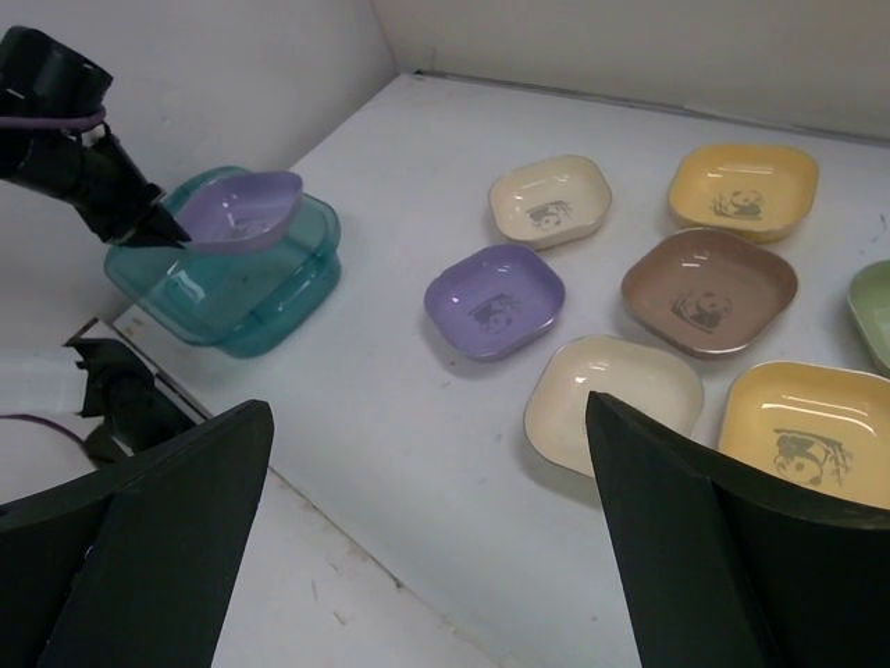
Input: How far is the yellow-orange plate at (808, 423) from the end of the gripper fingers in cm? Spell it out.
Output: Forty-five centimetres
